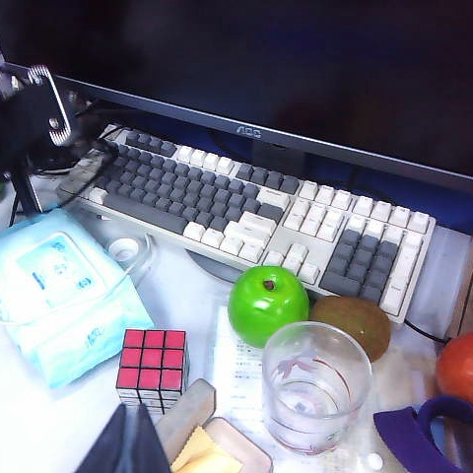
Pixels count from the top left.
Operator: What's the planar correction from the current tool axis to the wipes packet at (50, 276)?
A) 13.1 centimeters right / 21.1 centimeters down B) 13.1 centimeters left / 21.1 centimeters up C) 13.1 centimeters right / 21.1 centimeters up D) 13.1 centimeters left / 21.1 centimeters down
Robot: D
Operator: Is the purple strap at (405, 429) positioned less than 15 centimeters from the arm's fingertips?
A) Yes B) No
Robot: B
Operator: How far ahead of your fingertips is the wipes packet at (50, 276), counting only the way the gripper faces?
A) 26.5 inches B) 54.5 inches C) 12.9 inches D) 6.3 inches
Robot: C
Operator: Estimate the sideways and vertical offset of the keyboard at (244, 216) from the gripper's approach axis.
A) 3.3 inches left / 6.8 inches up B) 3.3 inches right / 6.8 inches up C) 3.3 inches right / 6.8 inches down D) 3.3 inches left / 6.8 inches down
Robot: C
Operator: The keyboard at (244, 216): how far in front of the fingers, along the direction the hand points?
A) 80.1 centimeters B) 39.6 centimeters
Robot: B
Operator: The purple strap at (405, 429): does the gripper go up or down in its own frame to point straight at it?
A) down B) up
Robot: A
